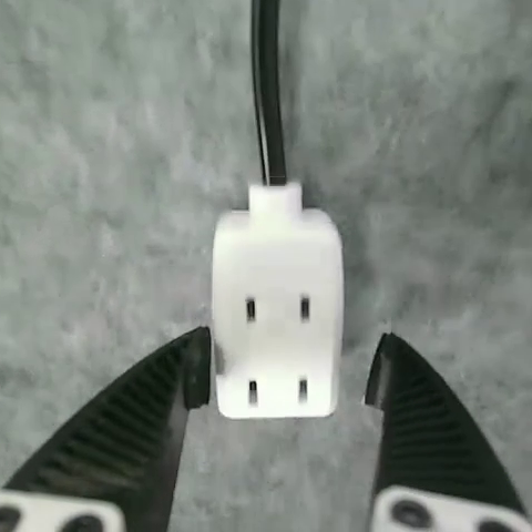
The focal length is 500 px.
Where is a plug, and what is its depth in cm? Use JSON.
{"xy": [277, 252], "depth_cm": 10.6}
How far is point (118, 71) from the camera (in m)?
0.107
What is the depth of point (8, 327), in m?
0.138
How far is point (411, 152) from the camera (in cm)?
11.4
